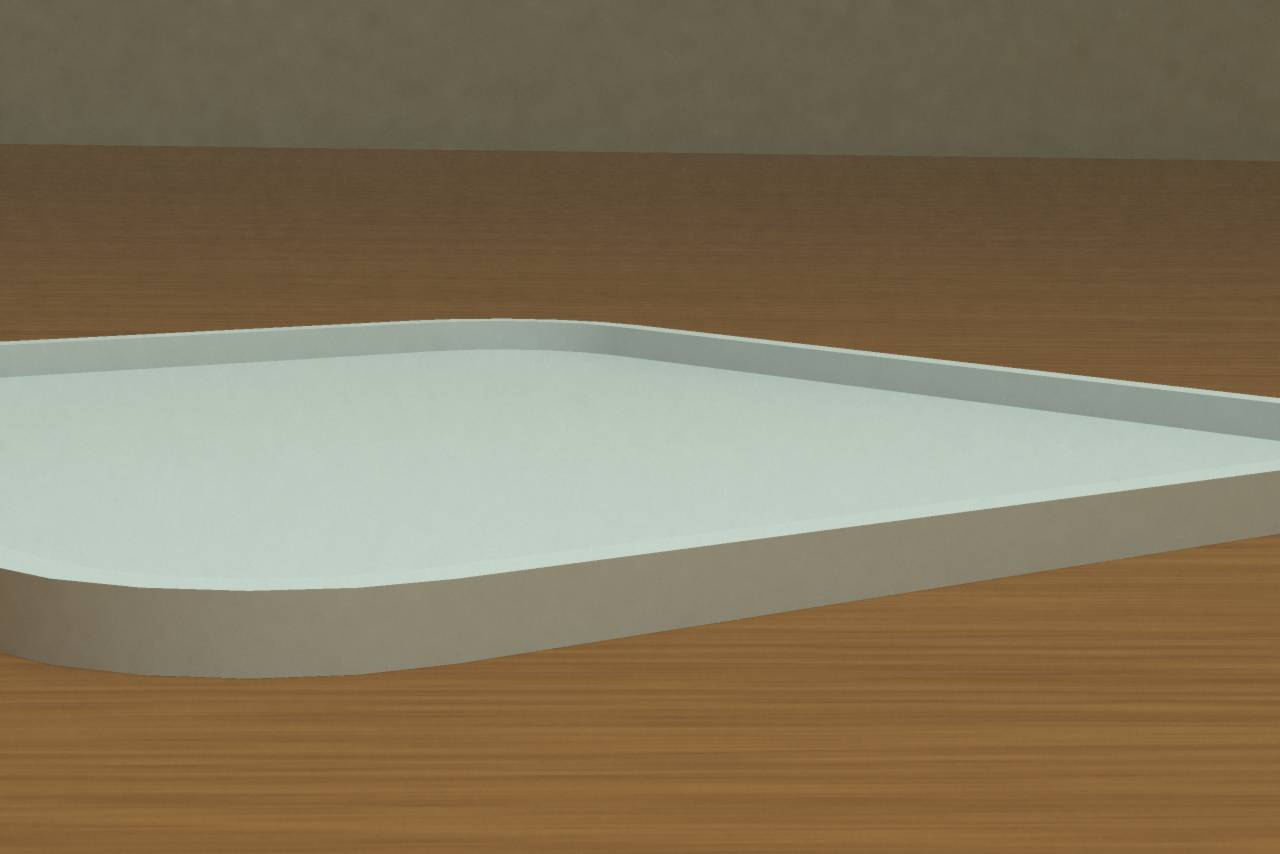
**Who's closer to the camera, pixel x=1076, y=550 or pixel x=665, y=356?**
pixel x=1076, y=550

**Who's closer to the camera, pixel x=718, y=259 or pixel x=1235, y=200?**
pixel x=718, y=259

**Who's closer to the camera, pixel x=984, y=461 or pixel x=466, y=307?**
pixel x=984, y=461

**In this picture, how far from the camera is pixel x=1231, y=430?**
about 0.539 metres

**Checking: how far is pixel x=1235, y=200 from pixel x=466, y=307?**
about 1.370 metres

**Estimate how far pixel x=1231, y=430 lies from pixel x=718, y=259 in the physical scene.**
about 0.663 metres

**What is the distance between pixel x=665, y=356 and pixel x=1076, y=550, measured point to point?**
about 0.288 metres

